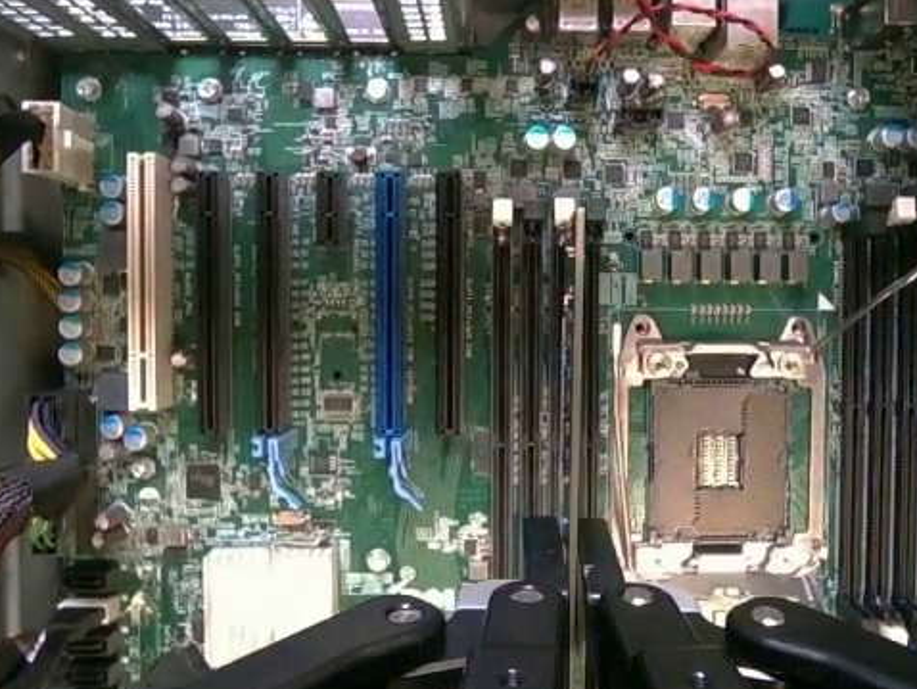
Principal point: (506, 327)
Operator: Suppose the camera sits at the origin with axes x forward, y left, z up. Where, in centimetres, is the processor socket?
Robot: (27.0, -7.5, -4.7)
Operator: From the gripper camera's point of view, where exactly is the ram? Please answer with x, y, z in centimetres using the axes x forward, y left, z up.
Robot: (25.6, -2.3, -2.3)
